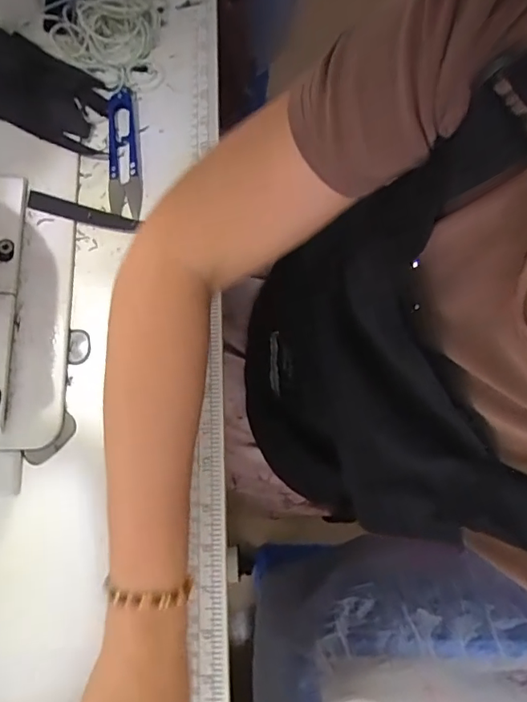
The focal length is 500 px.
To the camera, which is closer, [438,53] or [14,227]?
[438,53]

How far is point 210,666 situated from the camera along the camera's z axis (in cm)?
33.2

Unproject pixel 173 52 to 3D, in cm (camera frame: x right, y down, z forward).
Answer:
(-7.9, -26.3, 42.4)

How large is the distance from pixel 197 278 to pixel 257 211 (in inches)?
2.11

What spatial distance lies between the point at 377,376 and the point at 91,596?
12.39 inches

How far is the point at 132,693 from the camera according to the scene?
278 mm

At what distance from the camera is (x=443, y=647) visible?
1.656 feet

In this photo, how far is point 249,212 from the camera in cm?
27.5

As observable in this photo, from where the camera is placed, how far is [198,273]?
295mm

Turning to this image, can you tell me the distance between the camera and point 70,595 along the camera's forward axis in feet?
1.09

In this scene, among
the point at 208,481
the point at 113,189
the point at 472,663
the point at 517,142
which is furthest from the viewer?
the point at 472,663

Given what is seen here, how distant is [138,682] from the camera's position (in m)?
0.28

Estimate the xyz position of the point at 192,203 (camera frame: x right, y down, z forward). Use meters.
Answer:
(-0.039, -0.081, 0.269)

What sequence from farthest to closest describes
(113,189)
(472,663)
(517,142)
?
(472,663), (113,189), (517,142)

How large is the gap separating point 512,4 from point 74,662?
41.5 cm

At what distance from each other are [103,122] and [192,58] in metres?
0.10

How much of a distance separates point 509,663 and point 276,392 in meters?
0.33

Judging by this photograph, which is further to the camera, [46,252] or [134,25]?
[134,25]

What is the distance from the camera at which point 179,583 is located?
0.988 ft

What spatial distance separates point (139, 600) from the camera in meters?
0.28

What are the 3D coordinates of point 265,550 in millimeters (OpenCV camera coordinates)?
(1, 393, 1015)

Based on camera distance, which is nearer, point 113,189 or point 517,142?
point 517,142

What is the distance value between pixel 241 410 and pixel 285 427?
0.05 m
